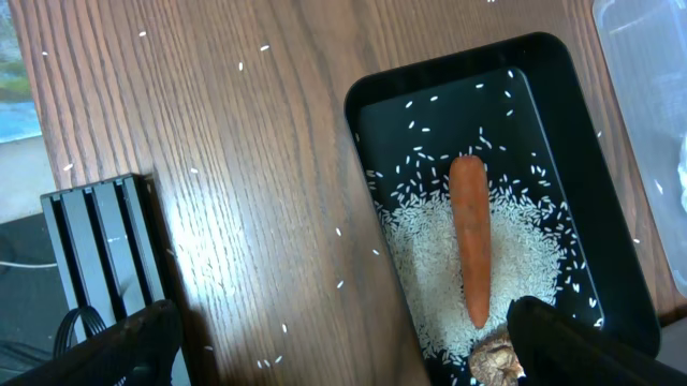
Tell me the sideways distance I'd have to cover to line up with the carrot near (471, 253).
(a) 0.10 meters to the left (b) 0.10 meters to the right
b
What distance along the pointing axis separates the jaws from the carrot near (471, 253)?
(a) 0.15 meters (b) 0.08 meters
a
